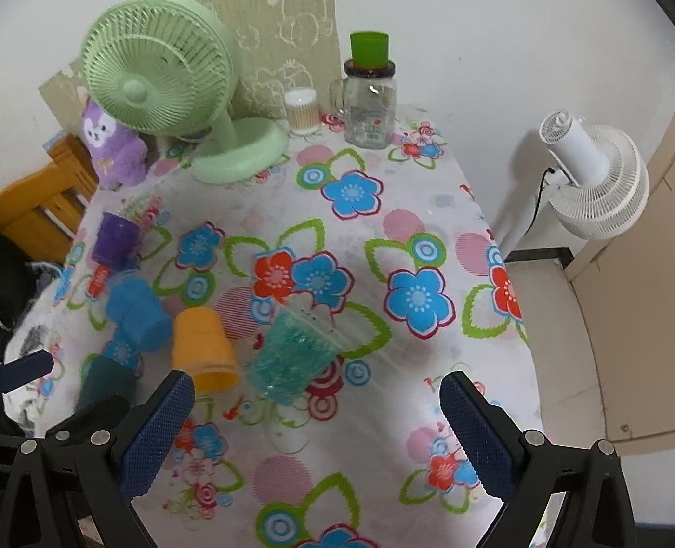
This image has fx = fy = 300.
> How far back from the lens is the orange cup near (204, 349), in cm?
Depth: 23.8 cm.
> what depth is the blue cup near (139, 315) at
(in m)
Looks like 0.268 m.
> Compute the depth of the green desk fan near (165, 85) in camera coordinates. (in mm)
Looks like 231 mm.
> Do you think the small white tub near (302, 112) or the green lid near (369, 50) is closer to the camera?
The green lid is in front.
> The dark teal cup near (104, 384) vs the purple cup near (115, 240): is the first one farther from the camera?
no
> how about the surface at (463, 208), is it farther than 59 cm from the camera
no
